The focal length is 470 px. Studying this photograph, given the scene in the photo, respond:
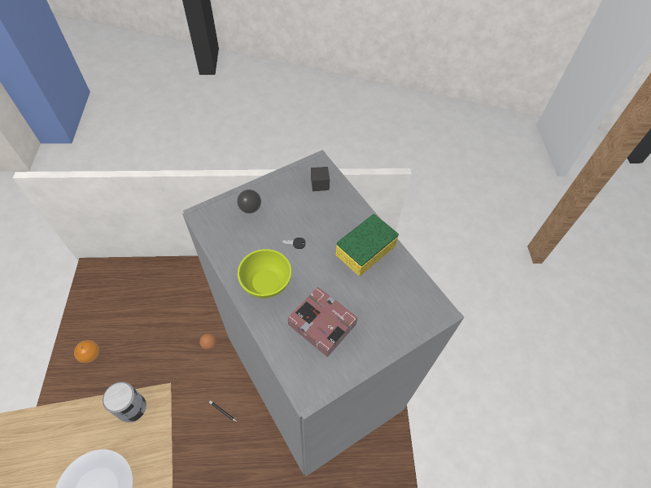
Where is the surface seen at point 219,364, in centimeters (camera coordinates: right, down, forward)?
(-29.2, 33.2, 129.8)

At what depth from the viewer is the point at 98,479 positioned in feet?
3.71

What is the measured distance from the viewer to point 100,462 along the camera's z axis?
114.7 centimetres

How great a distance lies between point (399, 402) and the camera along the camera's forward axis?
3.570 ft

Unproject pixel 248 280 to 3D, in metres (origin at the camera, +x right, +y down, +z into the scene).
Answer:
(-0.125, 0.059, 0.770)

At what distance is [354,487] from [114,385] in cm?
63.3

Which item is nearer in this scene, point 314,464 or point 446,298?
point 446,298

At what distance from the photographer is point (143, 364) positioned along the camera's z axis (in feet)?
4.24

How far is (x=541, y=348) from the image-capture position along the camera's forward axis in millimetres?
2135

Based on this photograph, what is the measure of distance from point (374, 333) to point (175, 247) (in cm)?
89.7

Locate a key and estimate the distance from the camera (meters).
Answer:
(296, 242), 0.818 meters

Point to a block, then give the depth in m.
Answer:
(320, 179), 0.862 m

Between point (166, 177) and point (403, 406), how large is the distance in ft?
2.69

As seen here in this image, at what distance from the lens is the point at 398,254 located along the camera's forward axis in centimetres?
81.5

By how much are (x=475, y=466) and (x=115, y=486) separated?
1348mm

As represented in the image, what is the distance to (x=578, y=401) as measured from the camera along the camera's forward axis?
2.01 m

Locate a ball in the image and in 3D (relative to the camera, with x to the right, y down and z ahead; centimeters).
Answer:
[207, 341], at (-32.1, 26.6, 129.1)

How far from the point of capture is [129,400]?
1131 mm

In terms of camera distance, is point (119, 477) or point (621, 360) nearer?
point (119, 477)

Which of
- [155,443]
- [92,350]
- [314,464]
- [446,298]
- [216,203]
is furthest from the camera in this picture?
[92,350]
